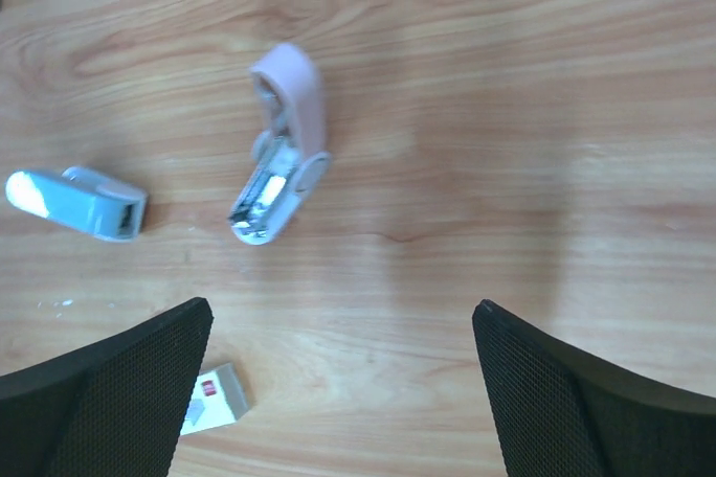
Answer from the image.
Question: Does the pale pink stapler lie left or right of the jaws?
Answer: Left

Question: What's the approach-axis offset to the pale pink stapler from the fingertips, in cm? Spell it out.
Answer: Nine centimetres

